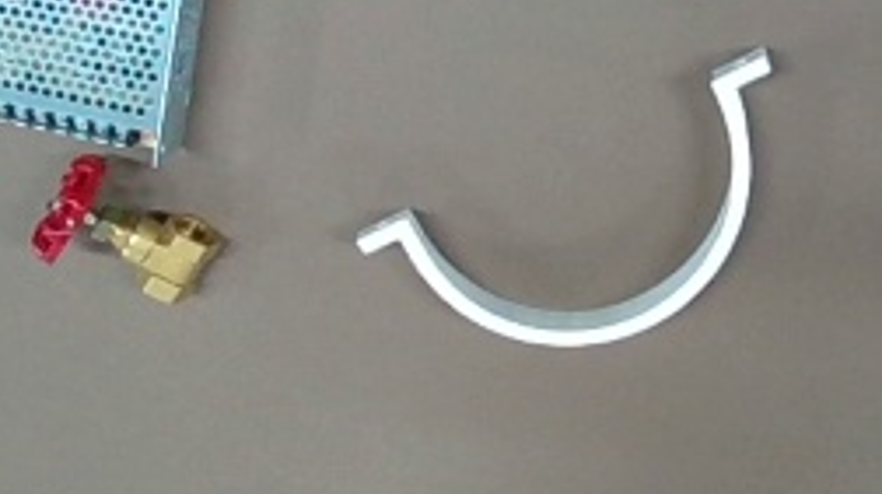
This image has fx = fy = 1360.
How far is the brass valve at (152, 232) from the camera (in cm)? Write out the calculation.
Physical size ≈ 4.8 cm
Opposite edges: (126, 206), (197, 278)
Apparent size = √((197 − 126)² + (278 − 206)²) = 101 px
Distance from the camera = focal length × physical size ÷ apparent size = 1360 × 4.8 ÷ 101 = 64.6 cm
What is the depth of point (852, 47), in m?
0.60
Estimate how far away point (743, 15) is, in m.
0.60
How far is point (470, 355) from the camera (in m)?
0.64
